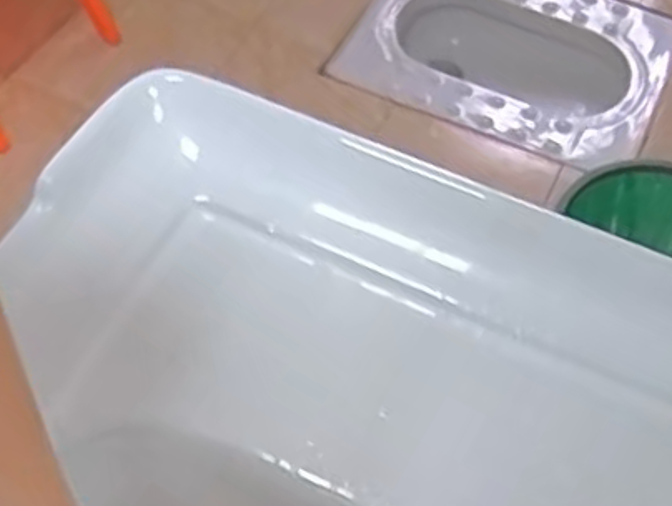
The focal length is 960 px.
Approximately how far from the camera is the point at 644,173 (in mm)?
1159

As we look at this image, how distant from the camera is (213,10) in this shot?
175.5cm

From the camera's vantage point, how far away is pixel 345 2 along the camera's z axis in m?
1.754

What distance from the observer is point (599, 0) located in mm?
1703

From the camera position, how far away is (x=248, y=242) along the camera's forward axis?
1.699 feet

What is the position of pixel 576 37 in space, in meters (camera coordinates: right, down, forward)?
(0.444, -0.396, 1.703)

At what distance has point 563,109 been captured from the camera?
1.606 m

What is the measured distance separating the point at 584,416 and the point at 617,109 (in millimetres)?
1203

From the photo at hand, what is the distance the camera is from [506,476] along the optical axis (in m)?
0.484

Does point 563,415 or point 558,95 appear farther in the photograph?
point 558,95

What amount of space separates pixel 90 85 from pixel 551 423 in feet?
4.317

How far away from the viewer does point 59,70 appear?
65.93 inches

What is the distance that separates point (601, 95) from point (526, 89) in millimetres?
139

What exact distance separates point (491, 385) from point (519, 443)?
3.1 cm

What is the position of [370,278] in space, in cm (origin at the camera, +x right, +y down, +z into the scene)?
(1.8, 1.2, 49.9)

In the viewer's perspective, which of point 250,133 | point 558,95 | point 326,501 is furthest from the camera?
point 558,95

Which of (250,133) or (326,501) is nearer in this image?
(326,501)

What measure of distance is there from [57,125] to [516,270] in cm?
128.5

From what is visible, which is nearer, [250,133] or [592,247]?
[592,247]

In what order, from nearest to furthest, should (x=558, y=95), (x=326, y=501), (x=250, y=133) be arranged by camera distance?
1. (x=326, y=501)
2. (x=250, y=133)
3. (x=558, y=95)

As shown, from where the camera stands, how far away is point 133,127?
20.56 inches

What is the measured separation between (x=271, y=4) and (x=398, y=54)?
25.9cm

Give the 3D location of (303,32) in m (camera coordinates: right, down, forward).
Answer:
(-0.060, -0.409, 1.752)
